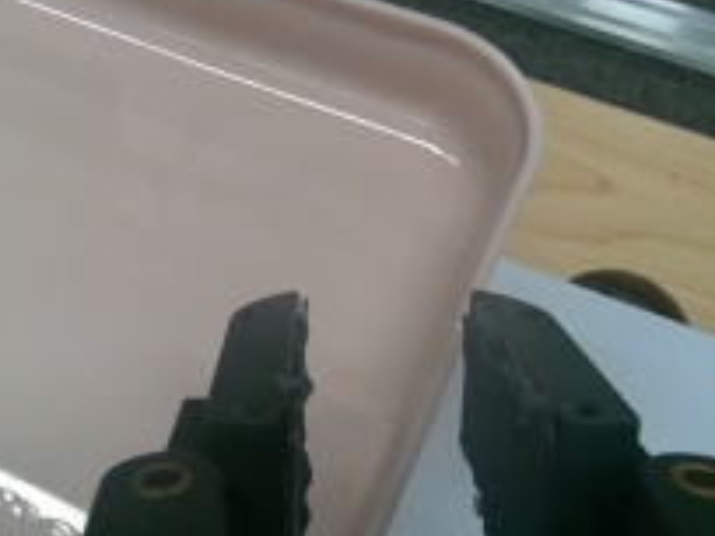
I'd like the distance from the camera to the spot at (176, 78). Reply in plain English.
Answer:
Along the camera's viewing axis, the spot at (176, 78) is 0.166 meters out.
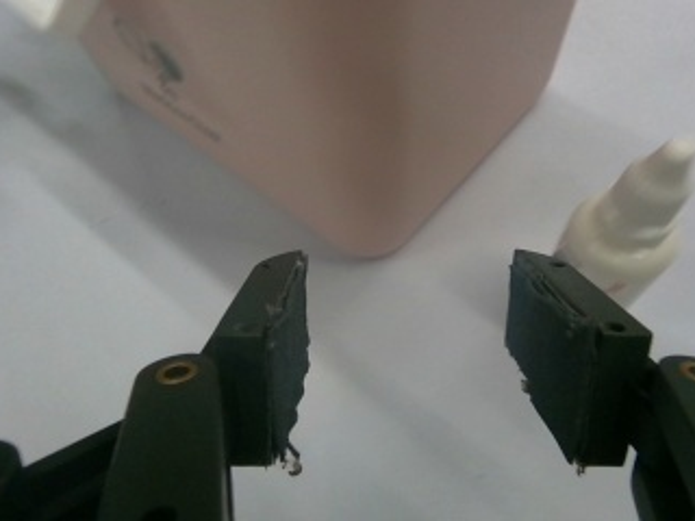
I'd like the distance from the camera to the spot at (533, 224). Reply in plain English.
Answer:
Along the camera's viewing axis, the spot at (533, 224) is 0.199 meters out.
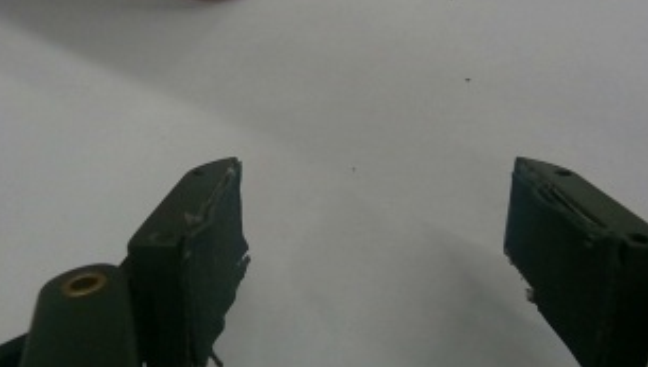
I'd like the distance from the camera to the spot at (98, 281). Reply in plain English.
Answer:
Along the camera's viewing axis, the spot at (98, 281) is 0.066 meters out.
